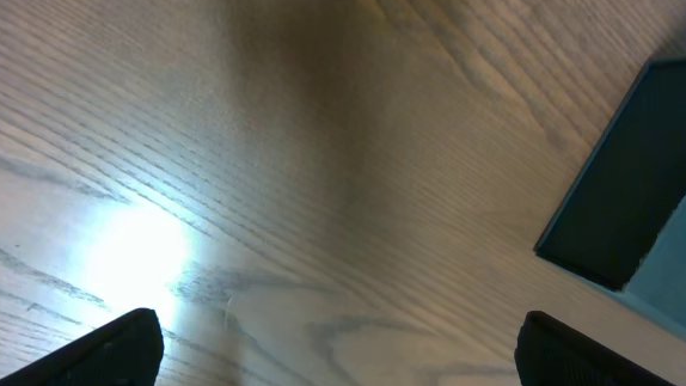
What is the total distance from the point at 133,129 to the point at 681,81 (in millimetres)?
382

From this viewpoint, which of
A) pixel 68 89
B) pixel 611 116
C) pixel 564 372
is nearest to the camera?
pixel 564 372

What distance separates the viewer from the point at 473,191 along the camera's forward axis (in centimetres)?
30.1

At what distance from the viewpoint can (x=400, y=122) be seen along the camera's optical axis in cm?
27.2

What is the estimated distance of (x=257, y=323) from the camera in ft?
0.91

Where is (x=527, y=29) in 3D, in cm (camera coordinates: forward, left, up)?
(28.3, -13.4, 11.9)

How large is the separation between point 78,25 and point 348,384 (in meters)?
0.30

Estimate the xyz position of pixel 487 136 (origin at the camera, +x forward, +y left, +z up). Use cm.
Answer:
(29.4, -10.8, 4.2)

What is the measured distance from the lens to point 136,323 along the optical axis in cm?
8.4

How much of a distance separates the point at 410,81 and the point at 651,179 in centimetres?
18.3

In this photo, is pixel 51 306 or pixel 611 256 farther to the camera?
pixel 611 256

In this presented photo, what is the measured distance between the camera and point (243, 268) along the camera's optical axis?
0.869 ft

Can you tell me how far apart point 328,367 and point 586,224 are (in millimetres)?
229

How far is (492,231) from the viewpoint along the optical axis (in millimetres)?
314

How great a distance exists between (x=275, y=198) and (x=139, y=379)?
7.04 inches

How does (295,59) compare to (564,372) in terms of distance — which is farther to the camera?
(295,59)

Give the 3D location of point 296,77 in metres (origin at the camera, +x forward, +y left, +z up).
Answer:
(0.247, 0.029, 0.074)

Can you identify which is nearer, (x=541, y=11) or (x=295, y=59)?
(x=295, y=59)

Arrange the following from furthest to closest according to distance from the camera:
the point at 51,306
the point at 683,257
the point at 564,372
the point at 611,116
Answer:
the point at 611,116, the point at 683,257, the point at 51,306, the point at 564,372

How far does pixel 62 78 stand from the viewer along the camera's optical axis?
8.37 inches

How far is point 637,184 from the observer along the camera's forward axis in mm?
280

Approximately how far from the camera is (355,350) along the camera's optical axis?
30.4 cm

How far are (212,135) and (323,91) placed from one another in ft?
0.25
